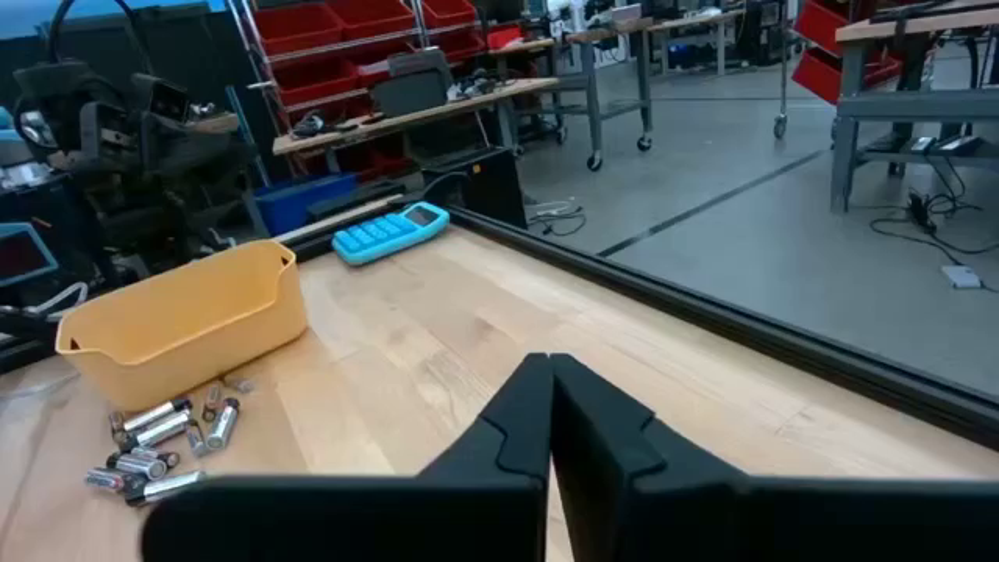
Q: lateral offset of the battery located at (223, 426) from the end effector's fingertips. 23.0 cm left
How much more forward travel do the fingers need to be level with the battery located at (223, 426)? approx. 23.6 cm
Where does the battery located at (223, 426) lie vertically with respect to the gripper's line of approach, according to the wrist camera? 18.8 cm down
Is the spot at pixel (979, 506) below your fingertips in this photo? yes
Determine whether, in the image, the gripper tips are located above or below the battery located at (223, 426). above
